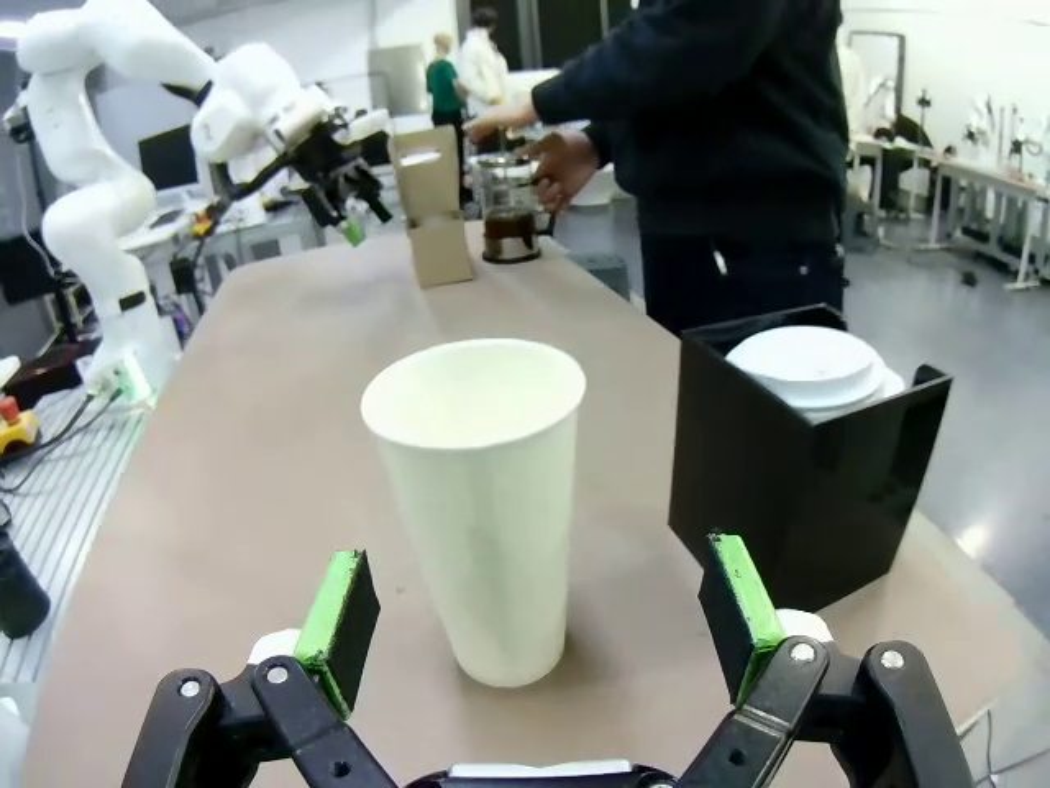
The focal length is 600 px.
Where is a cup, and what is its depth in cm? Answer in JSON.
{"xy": [484, 494], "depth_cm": 20.9}
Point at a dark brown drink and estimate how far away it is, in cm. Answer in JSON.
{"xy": [511, 245], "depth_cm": 93.4}
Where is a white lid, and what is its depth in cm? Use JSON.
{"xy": [808, 366], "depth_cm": 27.1}
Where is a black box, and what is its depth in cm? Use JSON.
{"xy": [804, 476], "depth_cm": 24.5}
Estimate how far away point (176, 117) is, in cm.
520.2
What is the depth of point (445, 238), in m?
0.84
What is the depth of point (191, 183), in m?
2.77
